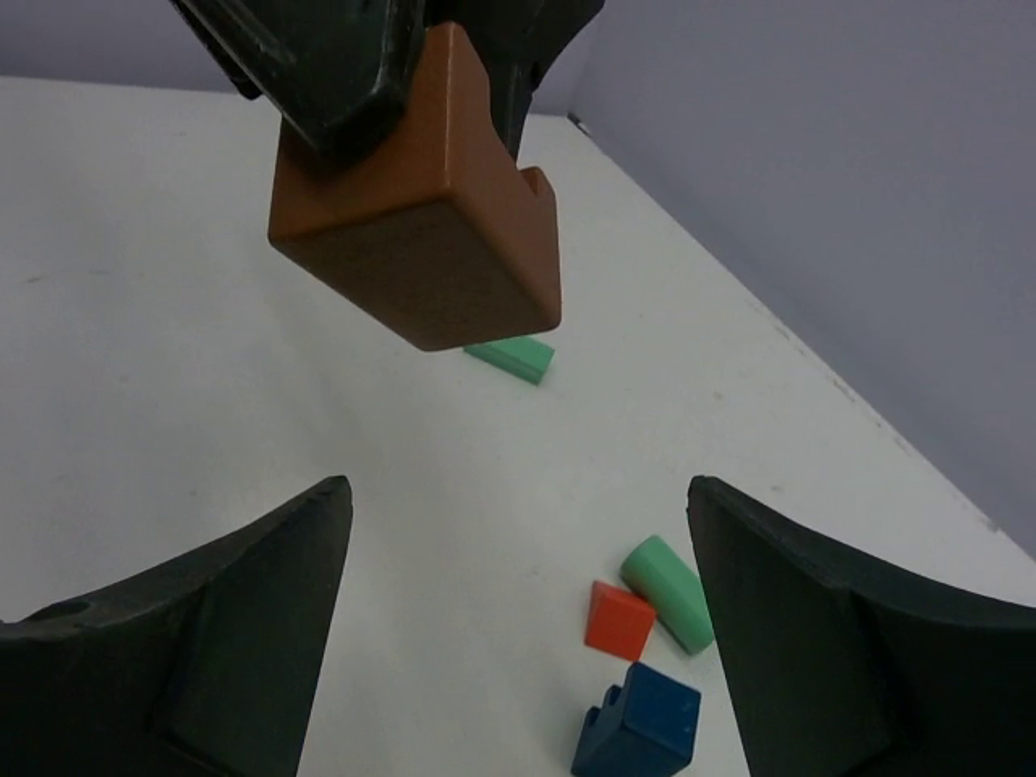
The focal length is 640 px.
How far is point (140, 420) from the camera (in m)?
0.327
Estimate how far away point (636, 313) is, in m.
0.535
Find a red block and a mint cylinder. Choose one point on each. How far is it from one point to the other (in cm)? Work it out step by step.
Red block: at (619, 620), depth ≈ 31.9 cm
Mint cylinder: at (667, 591), depth ≈ 32.9 cm
Offset in the image plane ≈ 2.9 cm
Depth offset = 32.9 − 31.9 = 1.0 cm
Straight-line distance = √(offset in the image plane² + depth offset²) = √(2.9² + 1.0²) = 3.1 cm
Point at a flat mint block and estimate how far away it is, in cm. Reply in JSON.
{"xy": [510, 356], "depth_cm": 43.0}
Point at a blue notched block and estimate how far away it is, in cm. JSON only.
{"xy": [640, 724], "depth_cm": 23.9}
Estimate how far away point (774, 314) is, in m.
0.617
